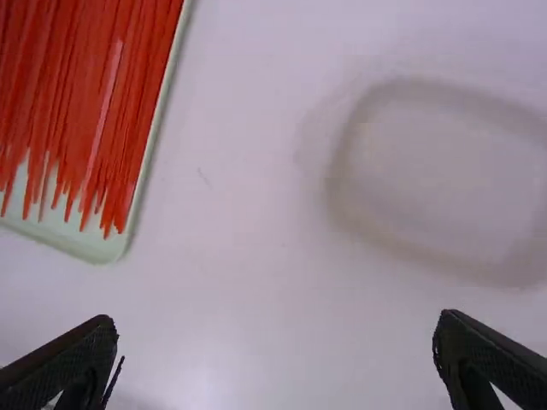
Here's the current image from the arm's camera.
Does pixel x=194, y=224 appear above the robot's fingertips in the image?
Yes
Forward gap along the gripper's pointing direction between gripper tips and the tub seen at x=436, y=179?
190 millimetres
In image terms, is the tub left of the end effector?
No
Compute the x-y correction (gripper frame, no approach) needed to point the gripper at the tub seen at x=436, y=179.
132 millimetres right and 26 millimetres down
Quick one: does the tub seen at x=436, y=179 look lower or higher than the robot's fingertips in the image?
Higher
